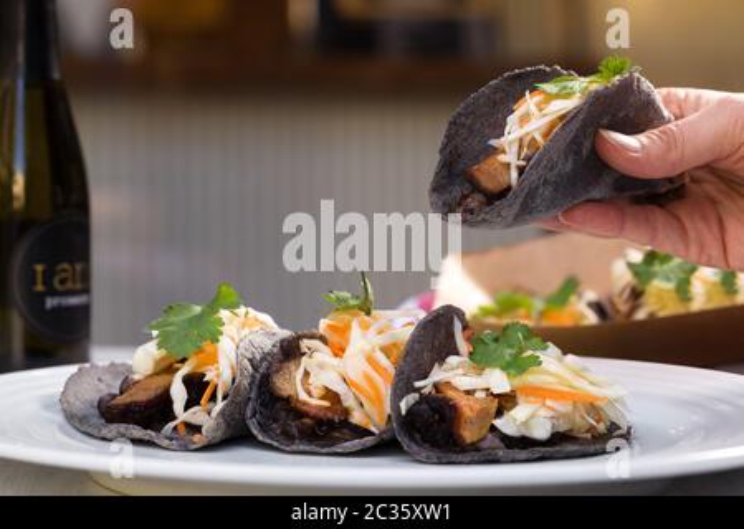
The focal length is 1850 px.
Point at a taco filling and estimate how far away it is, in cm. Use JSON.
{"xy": [510, 394], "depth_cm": 87.0}
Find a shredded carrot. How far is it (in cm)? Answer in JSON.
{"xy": [558, 394], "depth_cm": 86.2}
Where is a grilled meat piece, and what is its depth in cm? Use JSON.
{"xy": [301, 405], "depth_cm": 88.6}
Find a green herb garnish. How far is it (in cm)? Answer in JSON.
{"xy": [587, 81], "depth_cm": 92.3}
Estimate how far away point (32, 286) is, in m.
1.103
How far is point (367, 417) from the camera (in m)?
0.882
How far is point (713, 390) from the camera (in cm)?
94.1
